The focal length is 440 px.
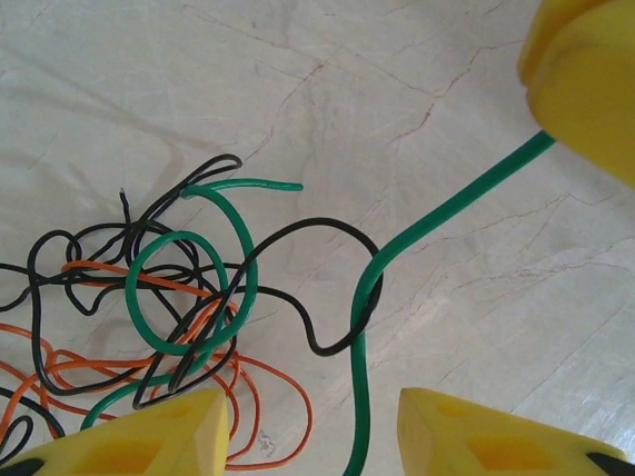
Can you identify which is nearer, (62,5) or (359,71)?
(62,5)

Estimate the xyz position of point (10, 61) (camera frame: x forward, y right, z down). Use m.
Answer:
(0.152, -0.108, -0.062)

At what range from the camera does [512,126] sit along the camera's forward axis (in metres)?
0.215

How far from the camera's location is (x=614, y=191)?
0.766 ft

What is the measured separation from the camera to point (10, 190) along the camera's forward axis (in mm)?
151

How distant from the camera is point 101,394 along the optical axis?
6.26 inches

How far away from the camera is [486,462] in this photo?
6.9 centimetres

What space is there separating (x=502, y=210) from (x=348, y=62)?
0.101 meters

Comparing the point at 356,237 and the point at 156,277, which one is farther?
the point at 356,237

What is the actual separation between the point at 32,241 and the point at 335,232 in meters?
0.114

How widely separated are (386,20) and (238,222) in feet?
0.368

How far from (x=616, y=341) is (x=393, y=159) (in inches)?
6.28

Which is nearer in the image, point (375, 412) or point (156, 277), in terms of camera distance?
point (156, 277)

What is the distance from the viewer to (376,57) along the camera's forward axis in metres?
0.194

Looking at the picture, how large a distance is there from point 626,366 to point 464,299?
11.0 cm

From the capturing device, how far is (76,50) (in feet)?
0.519

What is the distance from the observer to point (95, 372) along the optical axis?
0.518 feet

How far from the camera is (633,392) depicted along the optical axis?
235 millimetres

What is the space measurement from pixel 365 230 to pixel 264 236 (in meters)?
0.044

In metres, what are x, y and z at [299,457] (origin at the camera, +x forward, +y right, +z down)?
(0.180, -0.007, 0.092)

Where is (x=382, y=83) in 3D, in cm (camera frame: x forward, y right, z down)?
(19.4, 2.8, -6.8)
